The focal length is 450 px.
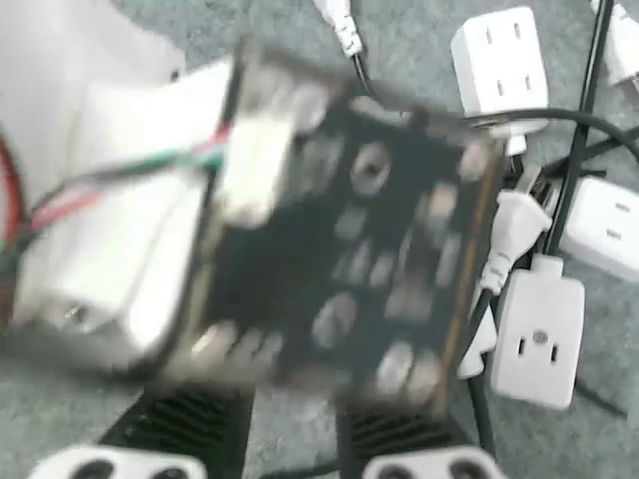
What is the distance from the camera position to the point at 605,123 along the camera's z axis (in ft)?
0.619

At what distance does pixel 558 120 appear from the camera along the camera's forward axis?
0.205 meters

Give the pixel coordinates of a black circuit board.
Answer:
[338,258]

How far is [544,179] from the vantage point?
19.2 cm

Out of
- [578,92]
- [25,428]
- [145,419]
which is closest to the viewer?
[145,419]

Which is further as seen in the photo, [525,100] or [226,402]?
[525,100]

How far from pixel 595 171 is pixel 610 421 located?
0.112m

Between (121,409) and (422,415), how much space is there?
6.01 inches

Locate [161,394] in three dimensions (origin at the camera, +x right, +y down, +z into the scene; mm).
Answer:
(-33, 30, 88)

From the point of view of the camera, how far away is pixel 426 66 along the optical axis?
202 millimetres

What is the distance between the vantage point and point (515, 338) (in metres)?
0.180

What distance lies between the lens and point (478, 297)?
179 millimetres

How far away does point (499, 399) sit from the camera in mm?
198

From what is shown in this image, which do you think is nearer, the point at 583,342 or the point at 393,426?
the point at 393,426

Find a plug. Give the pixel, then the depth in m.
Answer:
[512, 230], 0.181 m

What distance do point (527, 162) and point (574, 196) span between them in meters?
0.025

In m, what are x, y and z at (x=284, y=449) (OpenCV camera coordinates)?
(-0.019, 0.089, 0.192)

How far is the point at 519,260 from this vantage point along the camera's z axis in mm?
191
